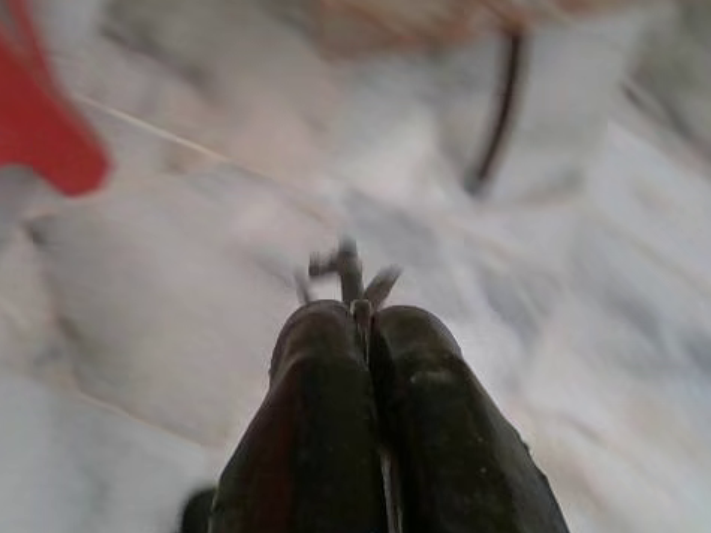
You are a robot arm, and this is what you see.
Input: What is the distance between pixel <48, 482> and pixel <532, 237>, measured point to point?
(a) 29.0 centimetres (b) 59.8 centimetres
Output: (b) 59.8 centimetres
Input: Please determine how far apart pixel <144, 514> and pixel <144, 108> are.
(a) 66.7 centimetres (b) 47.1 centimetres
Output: (b) 47.1 centimetres
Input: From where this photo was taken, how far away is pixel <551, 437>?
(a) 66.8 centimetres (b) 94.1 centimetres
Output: (a) 66.8 centimetres
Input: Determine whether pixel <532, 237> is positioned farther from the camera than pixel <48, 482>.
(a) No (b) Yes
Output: (b) Yes
